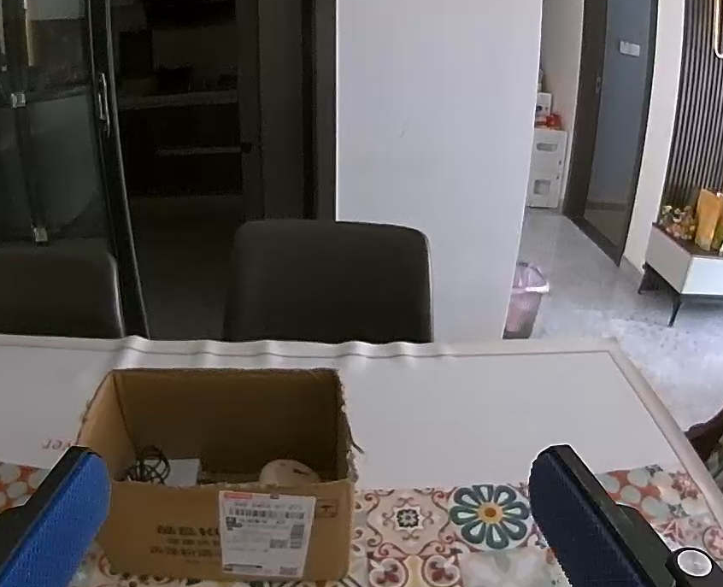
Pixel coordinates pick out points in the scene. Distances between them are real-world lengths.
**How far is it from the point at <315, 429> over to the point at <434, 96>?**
3.9 ft

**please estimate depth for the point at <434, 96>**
4.8 ft

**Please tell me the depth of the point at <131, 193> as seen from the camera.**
11.5 ft

